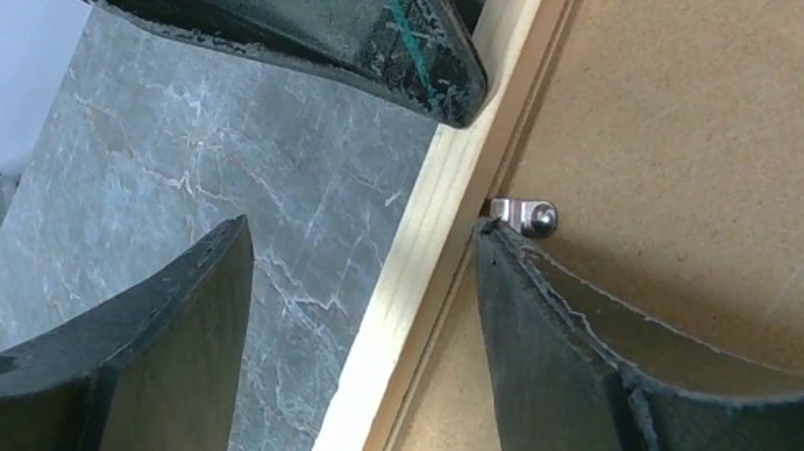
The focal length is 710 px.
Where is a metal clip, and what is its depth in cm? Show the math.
Location: (530, 215)
Opposite edges: (488, 214), (557, 220)
Span in pixels = sqrt((557 - 488)^2 + (220 - 214)^2) = 69 px
Actual span ≈ 1.5 cm
Distance = focal length * actual span / span in pixels = 710 * 1.5 / 69 = 15.4 cm
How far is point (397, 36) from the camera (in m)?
0.142
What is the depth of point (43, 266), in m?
0.391
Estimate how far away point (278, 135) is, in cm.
23.7
